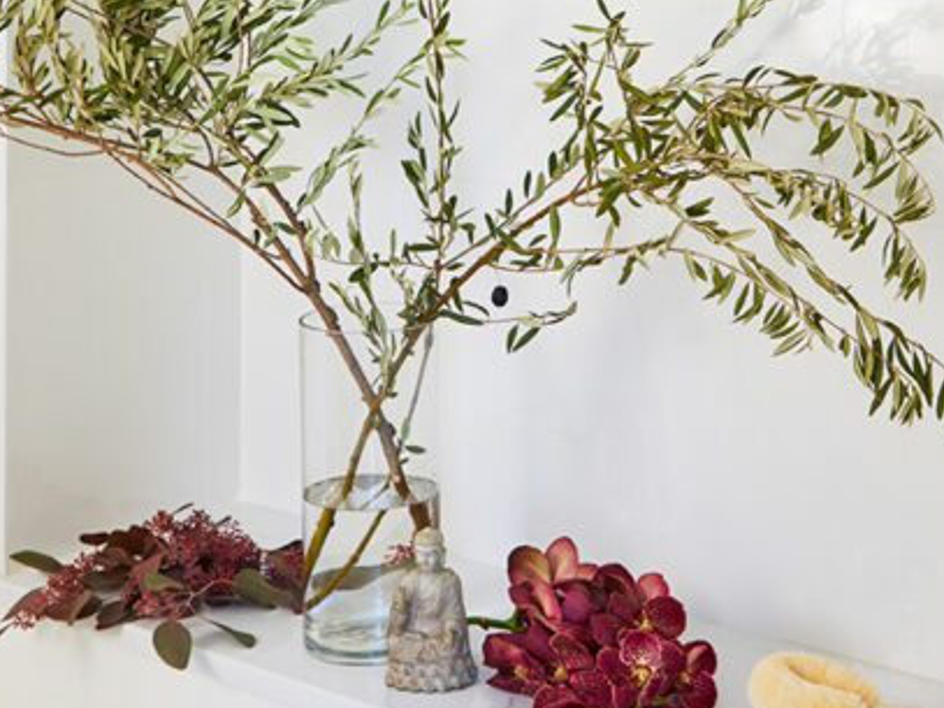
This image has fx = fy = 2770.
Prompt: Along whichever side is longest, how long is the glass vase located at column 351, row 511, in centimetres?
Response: ~27.4 cm

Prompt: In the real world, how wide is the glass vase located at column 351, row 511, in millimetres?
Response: ~109 mm

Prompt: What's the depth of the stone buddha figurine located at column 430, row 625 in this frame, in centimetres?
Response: ~208.7 cm

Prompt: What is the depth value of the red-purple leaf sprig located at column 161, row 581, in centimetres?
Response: ~223.3 cm

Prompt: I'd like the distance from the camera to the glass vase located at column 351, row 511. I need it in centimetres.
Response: ~217.5 cm

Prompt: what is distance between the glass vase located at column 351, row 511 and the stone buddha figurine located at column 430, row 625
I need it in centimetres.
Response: ~13.4 cm

